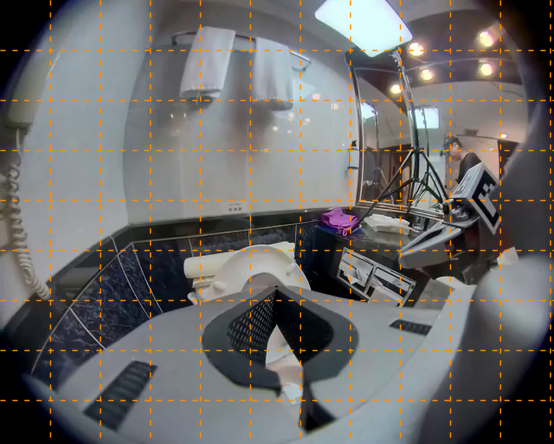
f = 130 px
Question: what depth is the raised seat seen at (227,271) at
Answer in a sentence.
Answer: The depth is 32.1 cm.

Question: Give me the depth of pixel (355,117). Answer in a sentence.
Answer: I'd estimate 63.4 cm.

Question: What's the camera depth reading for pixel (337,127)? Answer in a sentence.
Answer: The camera is 59.2 cm from pixel (337,127).

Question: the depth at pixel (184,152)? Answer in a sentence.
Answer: Its depth is about 35.7 cm.

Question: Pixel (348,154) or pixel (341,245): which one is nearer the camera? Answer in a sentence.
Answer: That would be pixel (341,245).

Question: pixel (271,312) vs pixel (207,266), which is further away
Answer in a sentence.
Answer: Pixel (207,266) is deeper.

